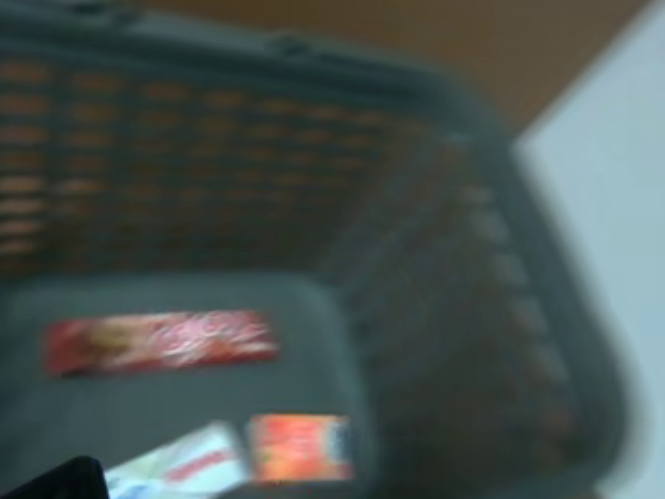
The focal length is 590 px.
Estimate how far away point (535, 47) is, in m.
0.607
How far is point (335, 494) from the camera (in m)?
0.480
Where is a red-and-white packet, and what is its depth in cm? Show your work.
Pixel: (156, 340)
Opposite edges: (46, 348), (272, 334)
Span in pixels = √((272 - 46)² + (348 - 334)²) = 226 px
Physical span ≈ 17.2 cm
Distance from the camera = focal length × physical span / span in pixels = 590 × 17.2 / 226 = 44.9 cm
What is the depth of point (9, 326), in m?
0.434
